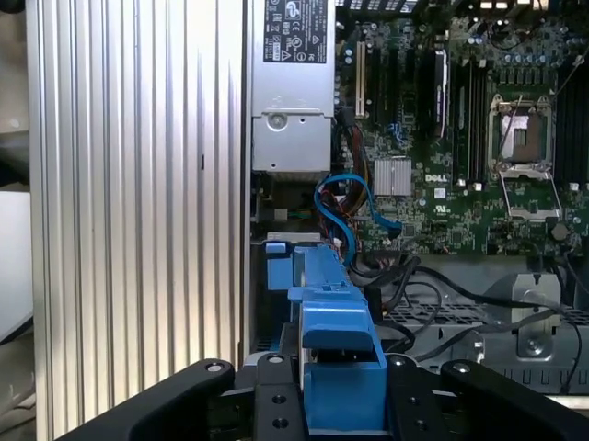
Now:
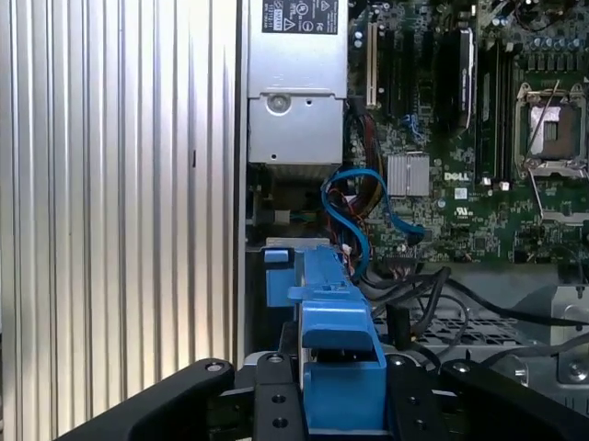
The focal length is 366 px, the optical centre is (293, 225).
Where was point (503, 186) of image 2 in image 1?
[477, 187]
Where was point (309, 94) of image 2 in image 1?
[303, 113]
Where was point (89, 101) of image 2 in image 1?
[109, 111]
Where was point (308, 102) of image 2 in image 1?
[302, 120]
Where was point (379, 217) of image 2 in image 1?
[367, 214]
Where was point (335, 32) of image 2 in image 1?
[324, 61]
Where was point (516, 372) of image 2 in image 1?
[475, 344]
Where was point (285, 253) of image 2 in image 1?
[283, 245]
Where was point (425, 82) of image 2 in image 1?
[408, 94]
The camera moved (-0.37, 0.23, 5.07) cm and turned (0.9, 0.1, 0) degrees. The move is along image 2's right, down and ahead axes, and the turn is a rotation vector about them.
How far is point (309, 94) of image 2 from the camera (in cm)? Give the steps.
In image 1: (303, 113)
Lens distortion: small
Corrected for the turn = (303, 113) rotated by (-0.9, -0.1, 0) degrees = (302, 119)
Parallax in y = 119 - 94 = 25 px
Pixels from centre = 119 - 225 = -106 px
Depth = (focal length * move down - pixels from centre * move ahead) / parallax = (366 * 0.23 - (-106) * 5.07) / 25 = (84.18 - (-537.42)) / 25 = 621.6 / 25 = 24.9 cm
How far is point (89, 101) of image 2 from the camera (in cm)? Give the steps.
In image 1: (109, 111)
Lens distortion: small
Corrected for the turn = (109, 111) rotated by (-0.9, -0.1, 0) degrees = (109, 117)
Parallax in x = 109 - 89 = 20 px
Pixels from centre = 109 - 293 = -184 px
Depth = (focal length * move right - pixels from centre * move ahead) / parallax = (366 * (-0.37) - (-184) * 5.07) / 20 = (-135.42 - (-932.88)) / 20 = 797.46 / 20 = 39.9 cm
